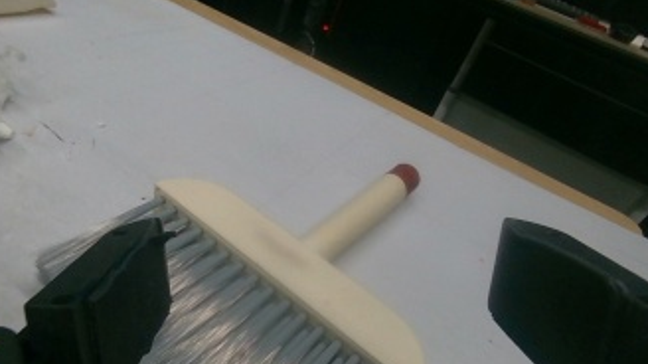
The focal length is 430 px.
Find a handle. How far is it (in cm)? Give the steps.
Pixel: (352, 220)
Edges: (353, 197), (374, 224)
Size in pixels = sqrt((374 - 353)^2 + (224 - 197)^2) = 34 px
Actual size: about 2.2 cm
Distance from the camera = focal length * actual size / size in pixels = 430 * 2.2 / 34 = 27.8 cm
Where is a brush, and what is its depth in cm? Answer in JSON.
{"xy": [283, 363], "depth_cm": 17.4}
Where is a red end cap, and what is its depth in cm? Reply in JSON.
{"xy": [405, 171], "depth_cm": 31.5}
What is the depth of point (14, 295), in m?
0.18
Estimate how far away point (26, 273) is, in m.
0.19
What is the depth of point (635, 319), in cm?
6.5
